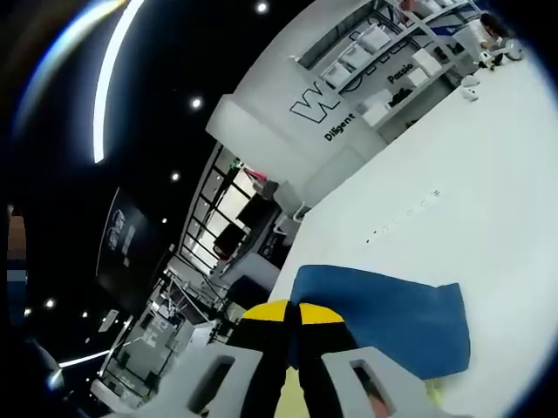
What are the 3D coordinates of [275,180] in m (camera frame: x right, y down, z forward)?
(-0.202, -0.540, 2.667)

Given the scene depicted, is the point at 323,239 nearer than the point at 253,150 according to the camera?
Yes

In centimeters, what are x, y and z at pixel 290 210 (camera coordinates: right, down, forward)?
(2.6, -9.2, 239.0)

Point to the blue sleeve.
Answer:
[384,318]

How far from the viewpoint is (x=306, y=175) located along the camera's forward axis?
2573 millimetres

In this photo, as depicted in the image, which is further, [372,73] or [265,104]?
[265,104]

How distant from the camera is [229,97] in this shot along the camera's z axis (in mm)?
2238

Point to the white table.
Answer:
(462, 174)

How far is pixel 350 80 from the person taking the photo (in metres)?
1.413

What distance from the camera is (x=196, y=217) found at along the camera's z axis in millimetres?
4521

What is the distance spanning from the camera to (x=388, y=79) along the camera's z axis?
1616mm

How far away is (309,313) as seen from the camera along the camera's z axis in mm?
91

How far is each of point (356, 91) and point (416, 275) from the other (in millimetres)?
2453

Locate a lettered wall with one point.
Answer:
(349, 113)

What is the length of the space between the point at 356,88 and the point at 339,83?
572 millimetres

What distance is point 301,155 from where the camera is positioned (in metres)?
2.473

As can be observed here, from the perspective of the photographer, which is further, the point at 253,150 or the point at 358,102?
the point at 253,150

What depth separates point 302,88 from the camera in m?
2.049

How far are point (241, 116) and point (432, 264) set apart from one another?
2771 mm

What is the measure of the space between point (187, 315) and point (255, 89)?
9.127 feet
